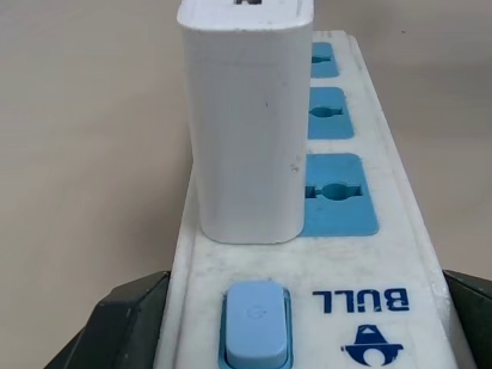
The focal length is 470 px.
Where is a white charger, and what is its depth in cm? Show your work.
Pixel: (245, 104)
Opposite edges: (189, 105), (308, 105)
Apparent size = 308 - 189 = 119 px
True size ≈ 2.2 cm
Depth = focal length * true size / apparent size = 470 * 2.2 / 119 = 8.7 cm
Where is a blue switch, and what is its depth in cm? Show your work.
Pixel: (254, 325)
Opposite edges: (221, 327), (289, 327)
Apparent size = 289 - 221 = 68 px
True size ≈ 1.2 cm
Depth = focal length * true size / apparent size = 470 * 1.2 / 68 = 8.3 cm
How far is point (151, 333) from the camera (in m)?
0.08
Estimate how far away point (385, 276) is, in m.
0.10
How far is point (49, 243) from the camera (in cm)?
14.8
